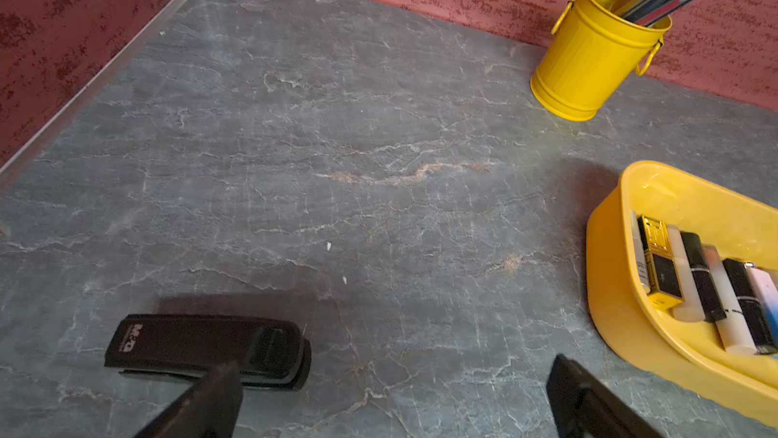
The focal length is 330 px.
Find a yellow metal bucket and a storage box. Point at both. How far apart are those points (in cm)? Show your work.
Yellow metal bucket: pixel (599, 48), depth ≈ 34.2 cm
Storage box: pixel (766, 388), depth ≈ 19.1 cm
Difference across the image ≈ 25.0 cm
Depth difference = 34.2 - 19.1 = 15.1 cm
Distance = √(difference across the image² + depth difference²) = √(25.0² + 15.1²) = 29.2 cm
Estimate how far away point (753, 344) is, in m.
0.258
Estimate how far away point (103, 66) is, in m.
0.376
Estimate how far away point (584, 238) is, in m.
0.312
